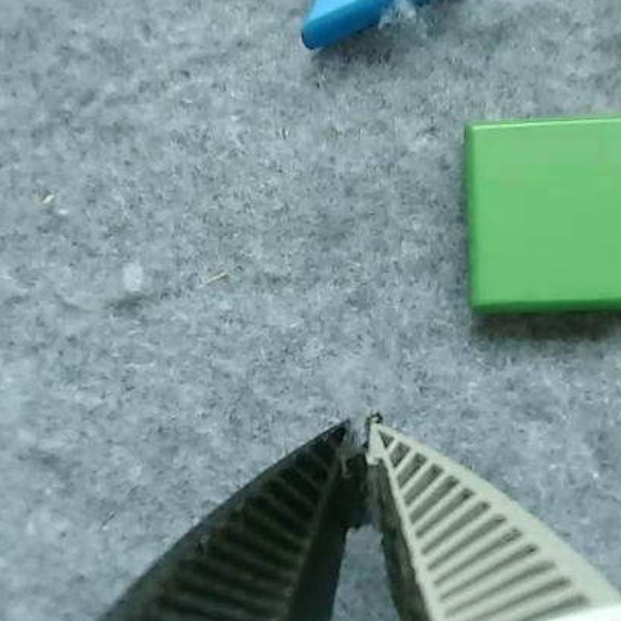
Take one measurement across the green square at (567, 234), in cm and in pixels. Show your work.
Actual span ≈ 3.5 cm
Edges: (562, 118), (571, 309)
Span in pixels = √((571 - 562)² + (309 - 118)²) = 191 px
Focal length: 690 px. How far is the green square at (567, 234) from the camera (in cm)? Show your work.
Depth = focal length × actual span / span in pixels = 690 × 3.5 / 191 = 12.6 cm
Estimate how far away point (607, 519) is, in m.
0.130
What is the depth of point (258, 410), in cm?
13.6
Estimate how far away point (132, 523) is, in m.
0.137
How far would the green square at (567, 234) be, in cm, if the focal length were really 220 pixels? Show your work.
Depth = focal length × actual span / span in pixels = 220 × 3.5 / 191 = 4.0 cm
